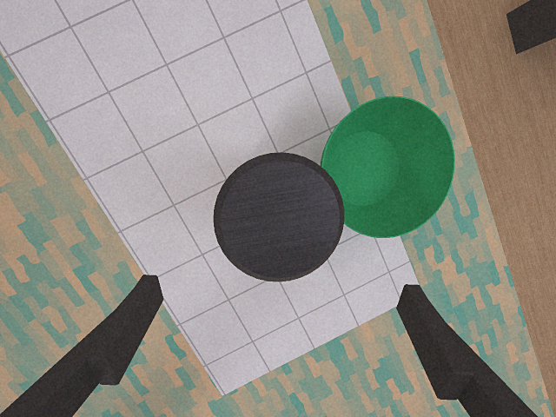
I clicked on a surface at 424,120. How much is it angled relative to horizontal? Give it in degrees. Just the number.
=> 75
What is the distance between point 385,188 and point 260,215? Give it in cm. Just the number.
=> 17
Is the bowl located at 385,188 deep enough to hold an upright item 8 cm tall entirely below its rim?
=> No.
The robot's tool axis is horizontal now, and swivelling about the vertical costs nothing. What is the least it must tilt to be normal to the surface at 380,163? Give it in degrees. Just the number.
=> 90
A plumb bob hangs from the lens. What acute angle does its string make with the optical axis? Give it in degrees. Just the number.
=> 11
